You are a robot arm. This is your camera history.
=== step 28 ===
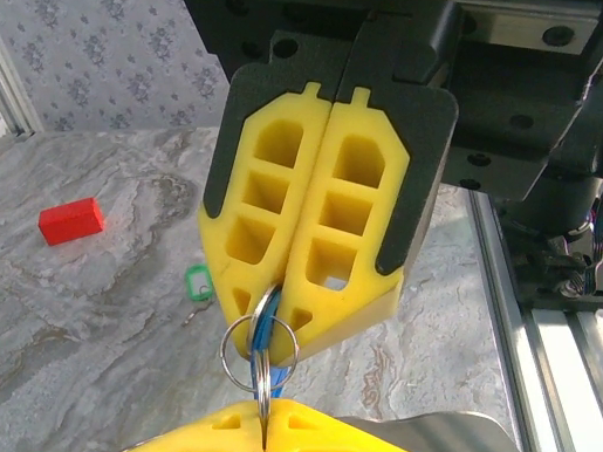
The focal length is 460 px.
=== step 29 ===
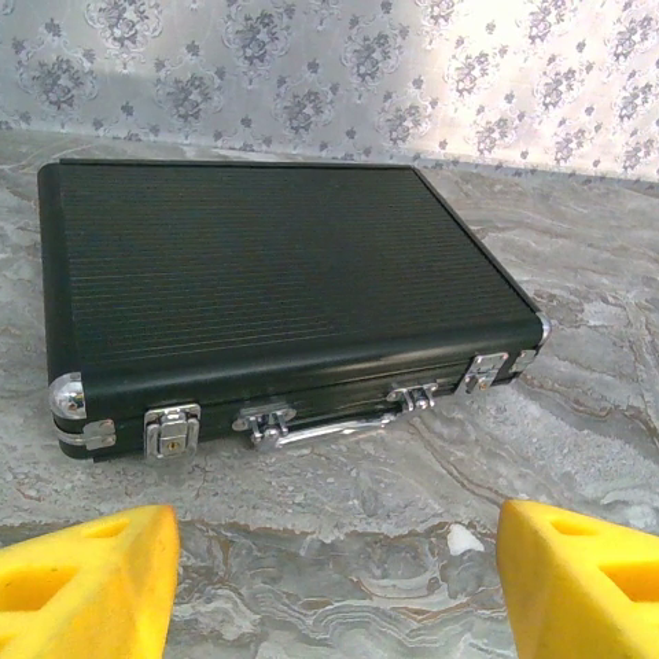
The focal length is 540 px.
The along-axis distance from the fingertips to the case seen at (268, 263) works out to 25 cm.
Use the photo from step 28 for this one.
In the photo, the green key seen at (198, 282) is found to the left of the gripper.
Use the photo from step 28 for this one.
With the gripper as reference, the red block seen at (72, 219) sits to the left.
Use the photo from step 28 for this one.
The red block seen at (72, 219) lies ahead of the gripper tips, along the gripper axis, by 38 cm.
